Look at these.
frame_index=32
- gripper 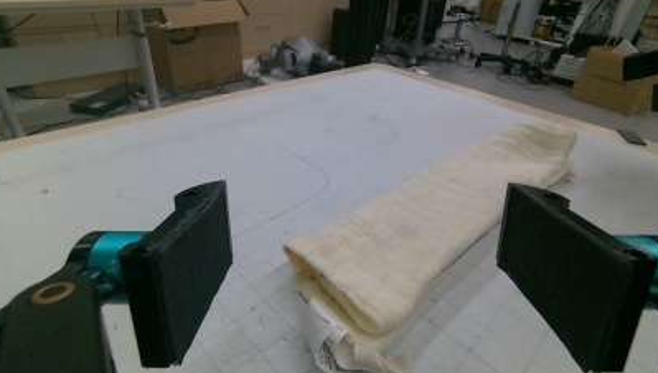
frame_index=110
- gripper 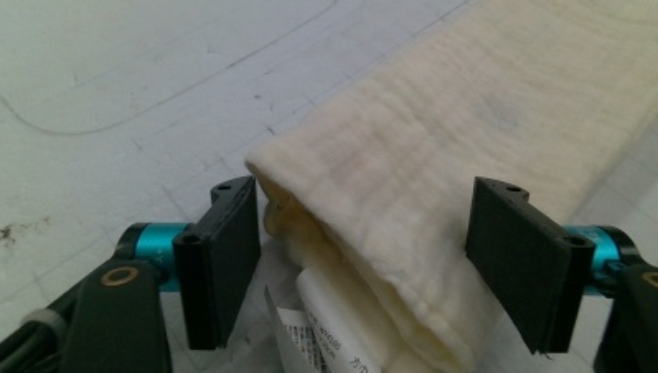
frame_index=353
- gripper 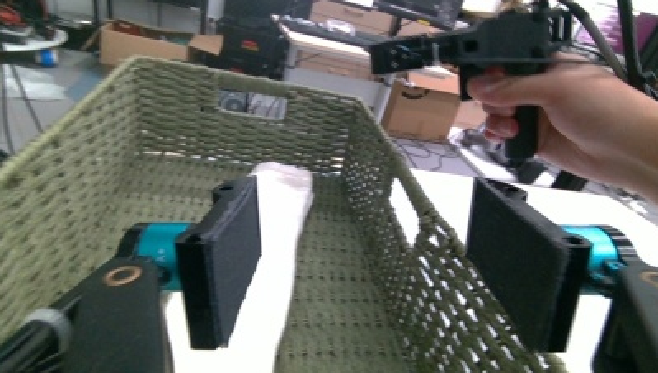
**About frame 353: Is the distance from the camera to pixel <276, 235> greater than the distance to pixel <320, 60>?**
no

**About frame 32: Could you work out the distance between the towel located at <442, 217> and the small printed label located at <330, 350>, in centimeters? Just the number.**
12.4

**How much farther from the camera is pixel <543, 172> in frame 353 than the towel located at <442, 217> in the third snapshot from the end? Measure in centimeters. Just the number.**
218.5

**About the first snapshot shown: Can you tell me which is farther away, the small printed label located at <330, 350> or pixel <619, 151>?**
pixel <619, 151>

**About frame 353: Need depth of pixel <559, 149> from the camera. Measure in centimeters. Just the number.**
26.7

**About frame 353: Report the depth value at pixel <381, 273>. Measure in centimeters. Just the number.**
33.2

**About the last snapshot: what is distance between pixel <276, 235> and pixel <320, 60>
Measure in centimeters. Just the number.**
202.8

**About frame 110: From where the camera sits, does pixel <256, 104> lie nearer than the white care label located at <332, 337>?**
no

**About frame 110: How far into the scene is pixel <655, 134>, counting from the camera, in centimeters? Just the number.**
14.2

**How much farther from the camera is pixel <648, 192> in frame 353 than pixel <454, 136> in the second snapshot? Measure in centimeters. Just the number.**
10.6

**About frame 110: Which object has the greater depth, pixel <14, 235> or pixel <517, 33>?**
pixel <517, 33>

